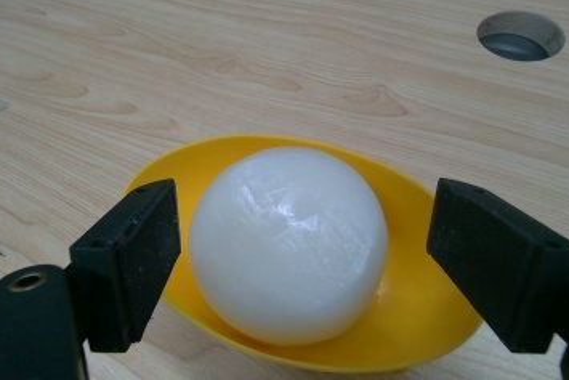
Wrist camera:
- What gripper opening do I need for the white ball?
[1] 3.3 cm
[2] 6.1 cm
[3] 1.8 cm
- 2
